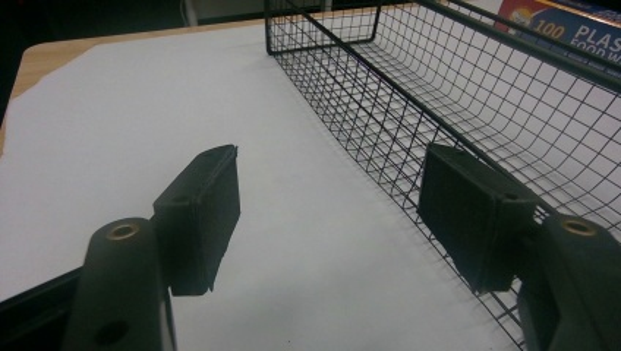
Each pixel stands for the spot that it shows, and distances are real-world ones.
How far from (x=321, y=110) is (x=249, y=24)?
0.252 m

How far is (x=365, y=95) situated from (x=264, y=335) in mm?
255

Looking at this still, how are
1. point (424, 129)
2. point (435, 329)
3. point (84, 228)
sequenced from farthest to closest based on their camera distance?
1. point (424, 129)
2. point (84, 228)
3. point (435, 329)

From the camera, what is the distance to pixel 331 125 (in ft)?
0.934

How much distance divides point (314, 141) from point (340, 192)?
0.204ft

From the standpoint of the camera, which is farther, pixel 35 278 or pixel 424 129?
pixel 424 129

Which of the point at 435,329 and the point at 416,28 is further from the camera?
the point at 416,28

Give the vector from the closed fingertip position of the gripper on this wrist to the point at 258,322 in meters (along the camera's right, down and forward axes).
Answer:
(-0.031, 0.078, 0.051)

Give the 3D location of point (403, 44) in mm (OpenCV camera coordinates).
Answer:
(127, -180, 434)

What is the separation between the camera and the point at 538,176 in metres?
0.252

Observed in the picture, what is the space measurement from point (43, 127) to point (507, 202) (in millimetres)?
339

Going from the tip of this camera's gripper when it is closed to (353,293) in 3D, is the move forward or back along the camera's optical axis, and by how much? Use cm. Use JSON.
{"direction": "forward", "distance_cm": 6.6}

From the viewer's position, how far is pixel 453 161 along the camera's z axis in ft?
0.303

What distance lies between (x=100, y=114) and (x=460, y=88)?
355 mm

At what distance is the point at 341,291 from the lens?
17.3cm

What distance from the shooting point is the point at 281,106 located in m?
0.308

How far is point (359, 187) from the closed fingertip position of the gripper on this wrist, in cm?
13.0

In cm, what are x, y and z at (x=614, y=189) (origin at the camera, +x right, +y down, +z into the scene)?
(23.8, 1.1, 24.8)

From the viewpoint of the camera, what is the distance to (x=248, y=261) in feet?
0.604

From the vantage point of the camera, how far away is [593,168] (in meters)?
0.265

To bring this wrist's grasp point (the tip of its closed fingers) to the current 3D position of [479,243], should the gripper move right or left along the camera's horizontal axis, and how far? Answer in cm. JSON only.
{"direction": "right", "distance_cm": 3.8}

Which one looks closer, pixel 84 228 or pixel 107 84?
pixel 84 228

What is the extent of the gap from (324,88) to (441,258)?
0.207m

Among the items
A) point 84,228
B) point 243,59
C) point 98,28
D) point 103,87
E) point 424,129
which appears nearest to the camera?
point 84,228

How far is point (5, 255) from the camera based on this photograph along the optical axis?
0.180 meters

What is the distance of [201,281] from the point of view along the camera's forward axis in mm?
78

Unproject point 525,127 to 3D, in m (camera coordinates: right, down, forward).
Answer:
(0.196, -0.044, 0.289)
